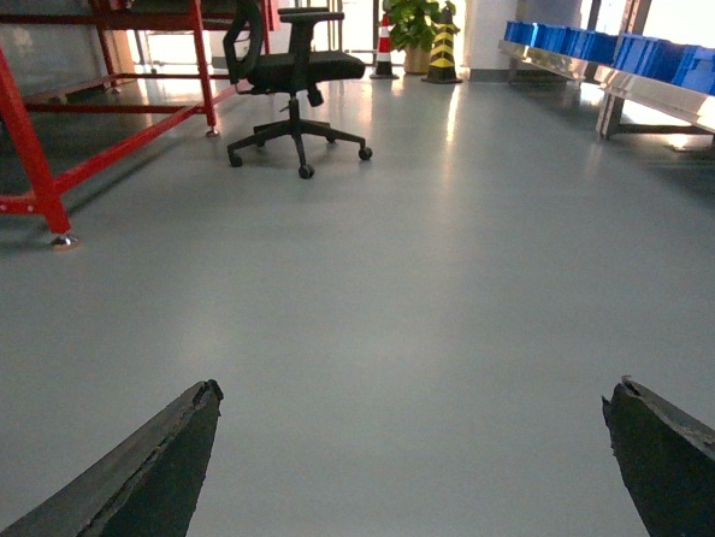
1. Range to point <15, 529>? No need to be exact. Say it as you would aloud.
six centimetres
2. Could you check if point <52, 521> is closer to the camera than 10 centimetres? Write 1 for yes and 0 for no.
1
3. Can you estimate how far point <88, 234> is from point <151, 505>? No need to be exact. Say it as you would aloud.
one hundred seventy-one centimetres
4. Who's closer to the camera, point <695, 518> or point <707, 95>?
point <695, 518>
